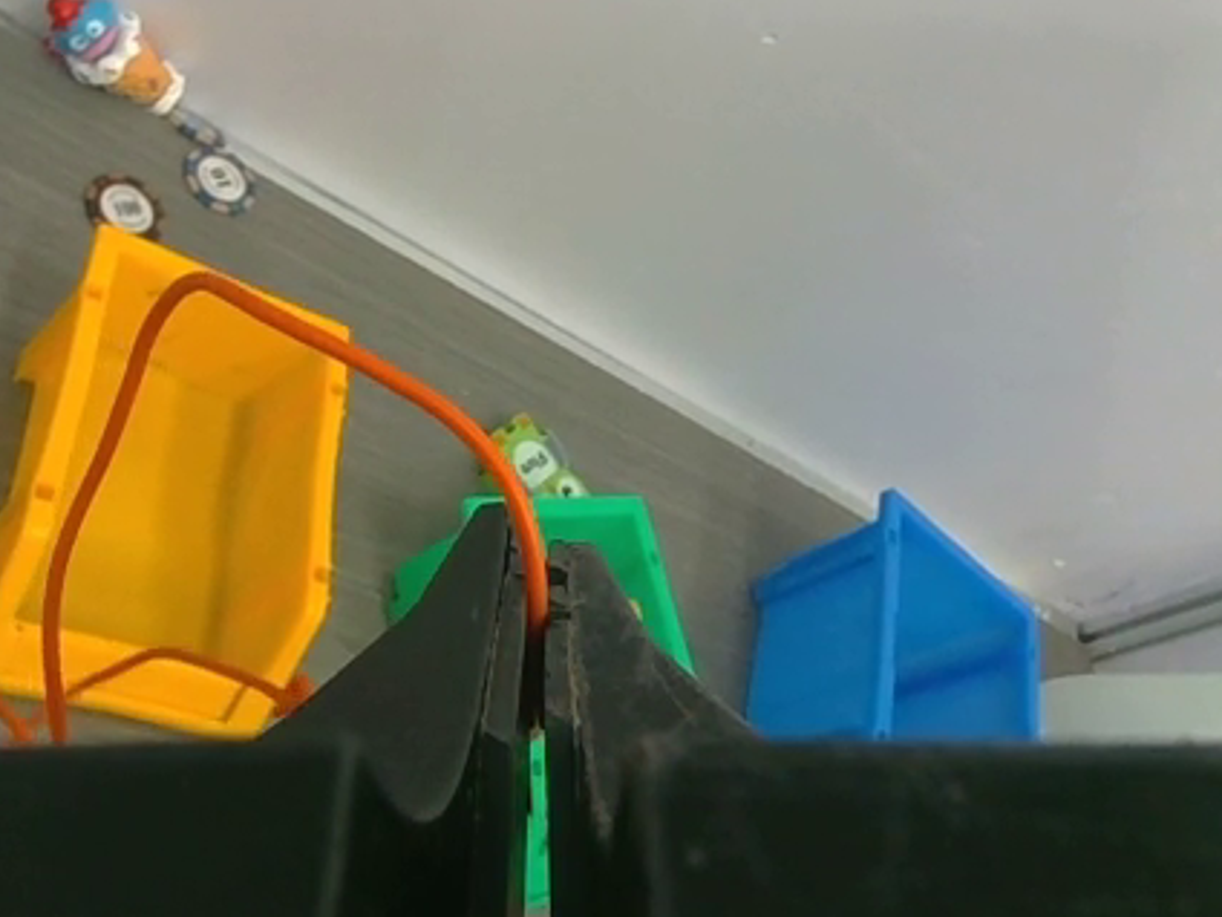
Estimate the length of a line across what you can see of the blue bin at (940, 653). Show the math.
Physical size ≈ 17.9 cm
Edge pixels: (758, 612), (1032, 618)
Size in pixels = √((1032 - 758)² + (618 - 612)²) = 274 px
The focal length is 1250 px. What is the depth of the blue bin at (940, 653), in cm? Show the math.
Depth = focal length × physical size / size in pixels = 1250 × 17.9 / 274 = 81.7 cm
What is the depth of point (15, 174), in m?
0.581
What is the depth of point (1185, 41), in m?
0.617
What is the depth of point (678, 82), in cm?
65.2
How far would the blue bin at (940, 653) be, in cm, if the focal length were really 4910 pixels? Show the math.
Depth = focal length × physical size / size in pixels = 4910 × 17.9 / 274 = 320.8 cm
